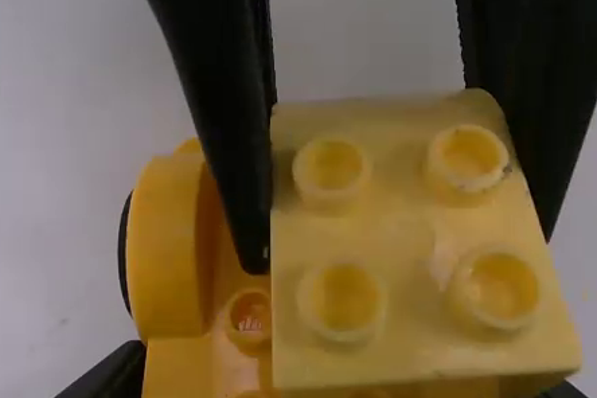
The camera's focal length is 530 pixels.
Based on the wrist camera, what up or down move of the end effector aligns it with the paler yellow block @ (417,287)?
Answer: up by 0.035 m
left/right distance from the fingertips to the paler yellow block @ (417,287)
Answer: right by 0.011 m
